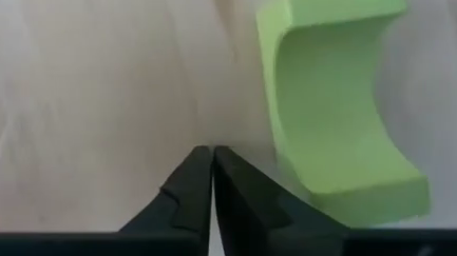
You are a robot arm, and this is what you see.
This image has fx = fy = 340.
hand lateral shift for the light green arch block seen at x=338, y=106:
right: 1.3 in
